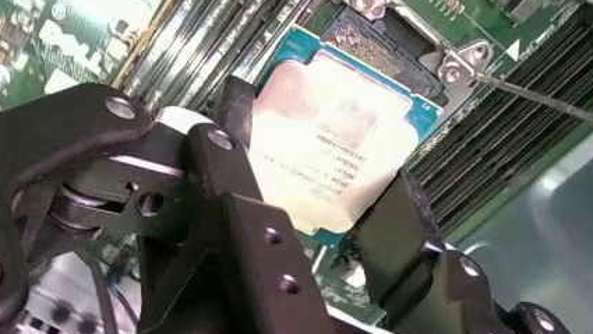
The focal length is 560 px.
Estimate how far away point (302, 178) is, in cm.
15.0
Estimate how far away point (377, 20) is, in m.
0.207
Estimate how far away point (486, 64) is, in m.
0.216
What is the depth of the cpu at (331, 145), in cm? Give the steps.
Real size ≈ 4.2 cm
Opposite edges: (255, 102), (390, 179)
Apparent size = √((390 - 255)² + (179 - 102)²) = 155 px
Distance from the camera = focal length · real size / apparent size = 560 · 4.2 / 155 = 15.2 cm
